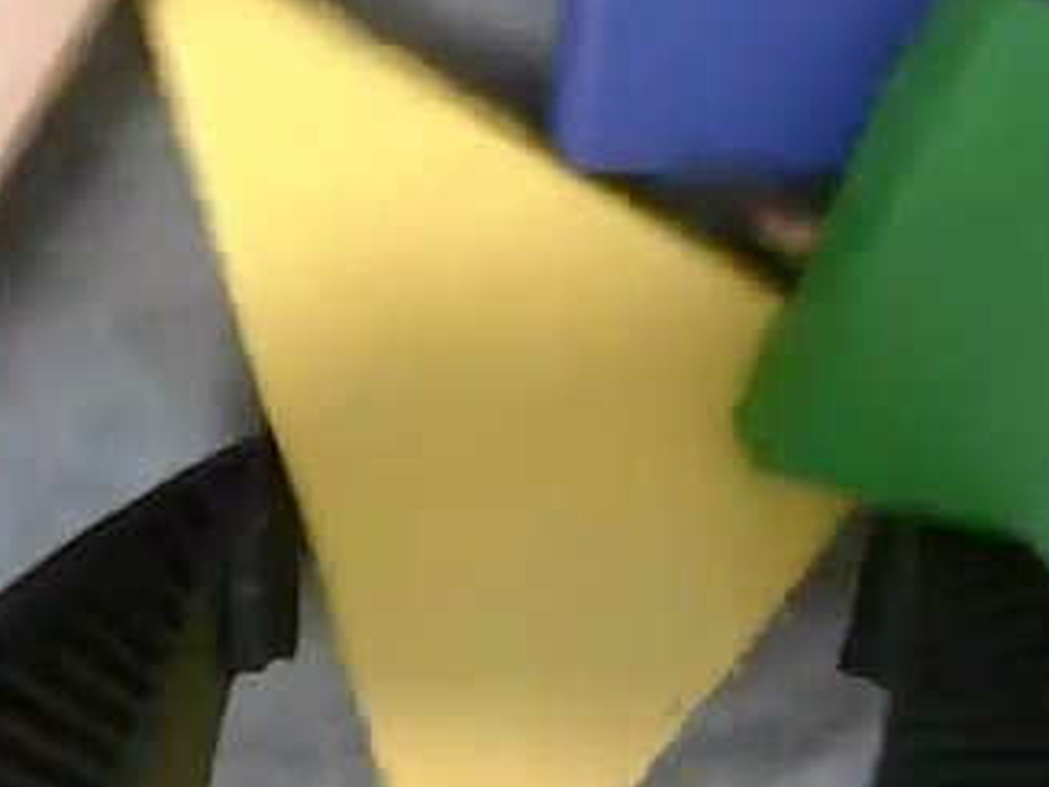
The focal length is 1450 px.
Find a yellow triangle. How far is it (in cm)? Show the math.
Pixel: (495, 362)
Edge pixels: (289, 465), (773, 314)
Apparent span = √((773 - 289)² + (465 - 314)²) = 507 px
Actual span ≈ 3.9 cm
Distance from the camera = focal length · actual span / apparent span = 1450 · 3.9 / 507 = 11.2 cm
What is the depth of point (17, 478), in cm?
12.1
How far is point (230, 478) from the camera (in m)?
0.113
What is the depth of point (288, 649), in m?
0.117
